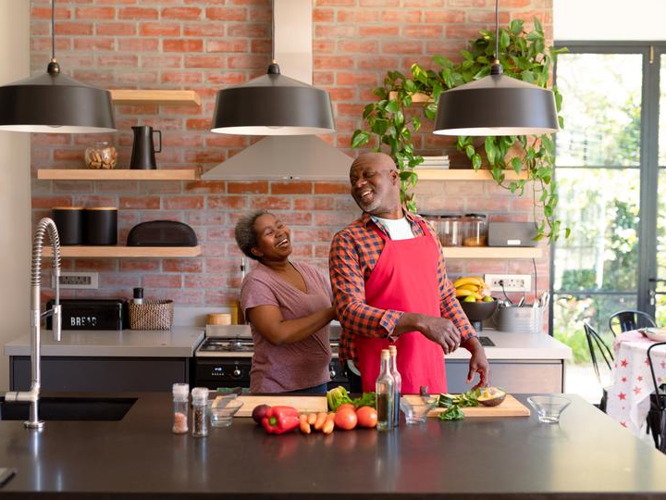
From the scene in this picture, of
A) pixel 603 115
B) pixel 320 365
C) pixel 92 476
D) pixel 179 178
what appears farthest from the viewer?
pixel 603 115

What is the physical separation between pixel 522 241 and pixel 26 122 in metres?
2.91

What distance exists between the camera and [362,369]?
303 centimetres

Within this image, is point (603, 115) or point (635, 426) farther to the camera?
point (603, 115)

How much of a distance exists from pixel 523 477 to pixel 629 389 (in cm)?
269

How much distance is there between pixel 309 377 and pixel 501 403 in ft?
2.33

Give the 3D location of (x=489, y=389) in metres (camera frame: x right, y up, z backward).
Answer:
(0.49, -0.43, -2.75)

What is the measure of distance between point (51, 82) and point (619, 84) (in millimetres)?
4298

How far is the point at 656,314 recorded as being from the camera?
231 inches

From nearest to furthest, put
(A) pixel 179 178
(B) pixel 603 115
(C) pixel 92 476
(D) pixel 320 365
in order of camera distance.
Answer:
1. (C) pixel 92 476
2. (D) pixel 320 365
3. (A) pixel 179 178
4. (B) pixel 603 115

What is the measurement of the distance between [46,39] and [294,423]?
10.1ft

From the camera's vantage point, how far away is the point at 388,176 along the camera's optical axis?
9.76ft

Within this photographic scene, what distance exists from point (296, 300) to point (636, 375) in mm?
2200

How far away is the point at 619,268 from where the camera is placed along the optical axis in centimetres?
588

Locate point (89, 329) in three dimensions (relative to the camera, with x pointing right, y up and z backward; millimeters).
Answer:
(-1261, -409, -4517)

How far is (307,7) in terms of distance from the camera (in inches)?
178

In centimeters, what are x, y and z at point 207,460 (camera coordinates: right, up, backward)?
(-31, -53, -220)

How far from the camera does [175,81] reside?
471 cm

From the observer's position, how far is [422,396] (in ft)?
9.14

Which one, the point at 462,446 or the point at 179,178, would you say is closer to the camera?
the point at 462,446

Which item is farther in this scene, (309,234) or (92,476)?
(309,234)

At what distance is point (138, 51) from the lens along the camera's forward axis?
15.4ft

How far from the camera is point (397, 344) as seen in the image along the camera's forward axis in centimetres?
306
